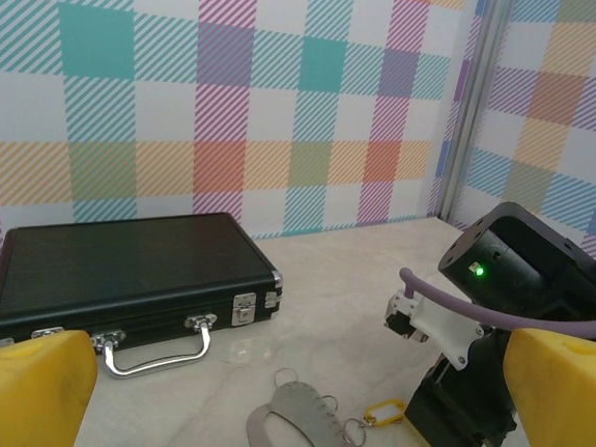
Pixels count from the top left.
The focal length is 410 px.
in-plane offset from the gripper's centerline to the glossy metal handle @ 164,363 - 5 in left and 10 in down
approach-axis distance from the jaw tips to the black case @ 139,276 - 12 in
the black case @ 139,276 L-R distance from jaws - 7 in left
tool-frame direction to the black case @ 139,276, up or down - down
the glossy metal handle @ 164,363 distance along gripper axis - 9 in
